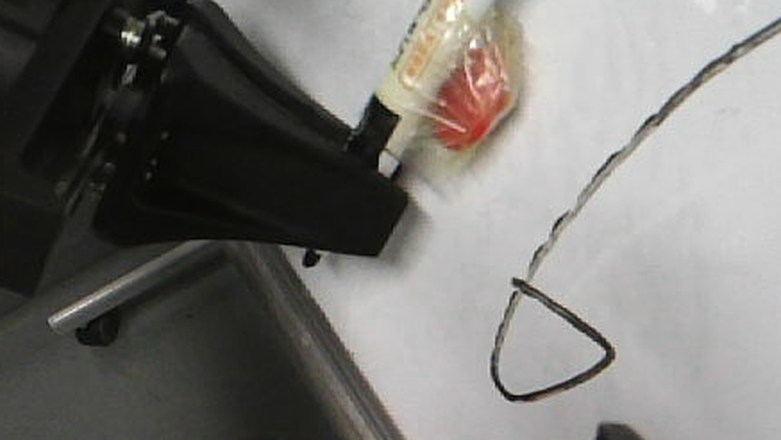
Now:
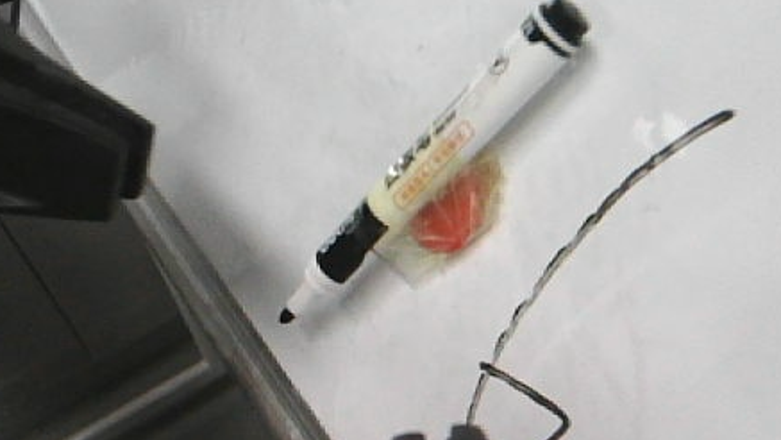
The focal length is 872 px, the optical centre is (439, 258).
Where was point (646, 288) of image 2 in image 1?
[715, 207]
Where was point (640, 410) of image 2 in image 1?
[698, 347]
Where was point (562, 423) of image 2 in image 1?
[605, 354]
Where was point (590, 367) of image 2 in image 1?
[641, 294]
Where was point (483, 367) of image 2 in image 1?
[516, 284]
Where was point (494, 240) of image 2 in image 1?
[533, 139]
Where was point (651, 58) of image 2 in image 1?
out of view
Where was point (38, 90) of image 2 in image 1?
moved
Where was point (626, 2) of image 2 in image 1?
out of view
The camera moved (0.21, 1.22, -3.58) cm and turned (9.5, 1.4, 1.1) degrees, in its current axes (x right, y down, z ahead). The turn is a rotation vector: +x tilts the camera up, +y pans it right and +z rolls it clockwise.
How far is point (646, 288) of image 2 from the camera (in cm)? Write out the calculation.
In image 1: (715, 207)
Lens distortion: small
Corrected for the turn = (715, 207) rotated by (-9.5, -1.4, -1.1) degrees = (693, 347)
Parallax in y = 347 - 288 = 59 px
Pixels from centre = 347 - 258 = 89 px
Depth = (focal length · move down - pixels from centre · move ahead) / parallax = (872 · 1.22 - 89 · (-3.58)) / 59 = (1063.84 - (-318.62)) / 59 = 1382.46 / 59 = 23.4 cm
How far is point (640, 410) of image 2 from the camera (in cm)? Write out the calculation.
In image 1: (698, 347)
Lens distortion: small
Corrected for the turn = (698, 347) rotated by (-9.5, -1.4, -1.1) degrees = (686, 491)
Parallax in y = 491 - 410 = 81 px
Pixels from centre = 491 - 258 = 233 px
Depth = (focal length · move down - pixels from centre · move ahead) / parallax = (872 · 1.22 - 233 · (-3.58)) / 81 = (1063.84 - (-834.14)) / 81 = 1897.98 / 81 = 23.4 cm
